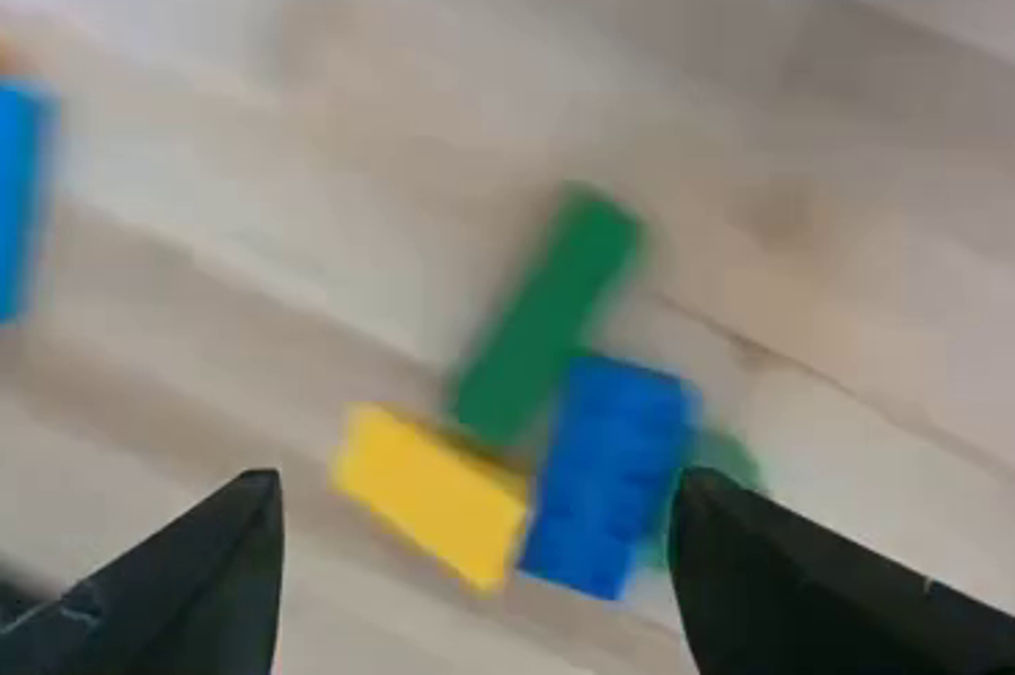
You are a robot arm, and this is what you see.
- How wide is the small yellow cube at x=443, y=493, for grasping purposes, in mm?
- Roughly 30mm.
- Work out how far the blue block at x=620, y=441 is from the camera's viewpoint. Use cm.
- 24.2cm or so.
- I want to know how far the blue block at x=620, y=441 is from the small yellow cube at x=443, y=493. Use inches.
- They're about 2.0in apart.
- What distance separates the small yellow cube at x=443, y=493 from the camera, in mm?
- Roughly 257mm from the viewpoint.
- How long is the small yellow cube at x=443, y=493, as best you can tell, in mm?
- About 60mm, I think.
